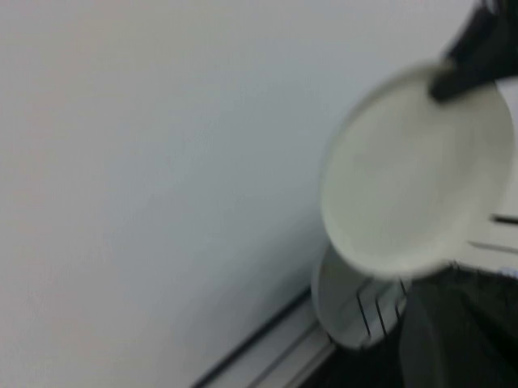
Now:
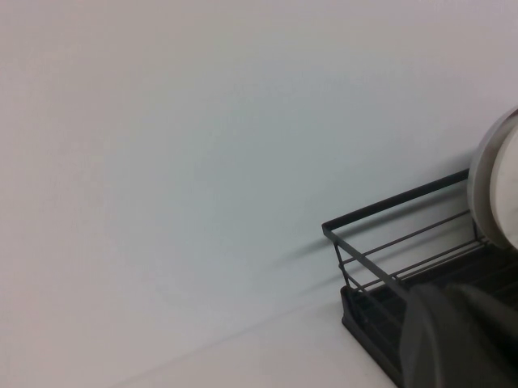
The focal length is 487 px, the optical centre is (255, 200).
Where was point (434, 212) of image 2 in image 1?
[286, 334]
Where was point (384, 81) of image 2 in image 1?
[211, 234]
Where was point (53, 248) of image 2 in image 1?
out of view
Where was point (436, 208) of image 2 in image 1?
[287, 329]
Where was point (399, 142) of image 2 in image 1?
[239, 283]
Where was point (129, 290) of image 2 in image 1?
out of view
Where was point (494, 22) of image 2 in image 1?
[293, 156]
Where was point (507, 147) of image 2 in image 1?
[332, 266]
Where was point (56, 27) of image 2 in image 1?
out of view
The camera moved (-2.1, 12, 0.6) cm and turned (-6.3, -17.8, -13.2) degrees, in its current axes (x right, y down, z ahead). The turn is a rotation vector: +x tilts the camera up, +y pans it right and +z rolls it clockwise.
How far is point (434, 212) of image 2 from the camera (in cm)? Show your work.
Match in image 1: (286, 334)
Lens distortion: small
Corrected for the turn = (286, 334) rotated by (6.3, 17.8, 13.2) degrees = (415, 306)
Parallax in y = 306 - 212 = 94 px
Pixels from centre = 306 - 200 = 106 px
Depth = (focal length · move down - pixels from centre · move ahead) / parallax = (487 · 12 - 106 · 0.6) / 94 = (5844 - 63.6) / 94 = 5780.4 / 94 = 61.5 cm
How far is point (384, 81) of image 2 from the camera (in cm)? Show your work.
Match in image 1: (211, 234)
Lens distortion: small
Corrected for the turn = (211, 234) rotated by (6.3, 17.8, 13.2) degrees = (362, 187)
Parallax in y = 187 - 81 = 106 px
Pixels from centre = 187 - 200 = -13 px
Depth = (focal length · move down - pixels from centre · move ahead) / parallax = (487 · 12 - (-13) · 0.6) / 106 = (5844 - (-7.8)) / 106 = 5851.8 / 106 = 55.2 cm
